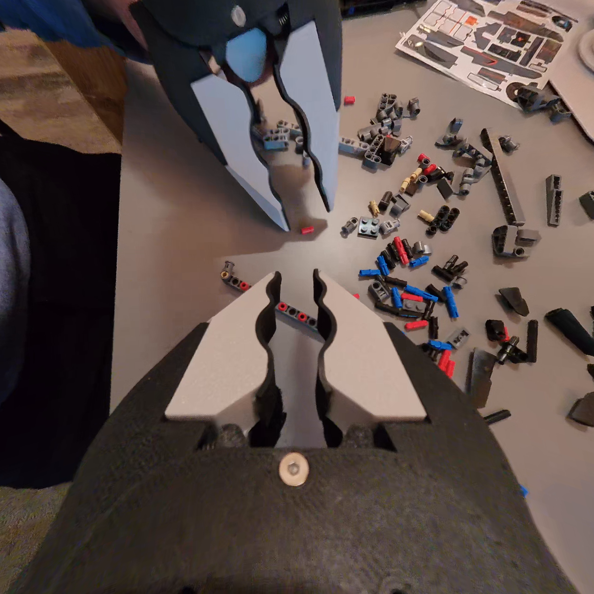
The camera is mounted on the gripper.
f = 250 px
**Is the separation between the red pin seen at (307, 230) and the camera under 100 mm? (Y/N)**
N

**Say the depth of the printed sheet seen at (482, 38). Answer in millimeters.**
Approximately 273 mm

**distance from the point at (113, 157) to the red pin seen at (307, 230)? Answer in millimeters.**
Approximately 337 mm

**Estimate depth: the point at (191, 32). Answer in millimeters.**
Approximately 117 mm

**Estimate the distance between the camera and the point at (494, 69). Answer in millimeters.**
Approximately 259 mm

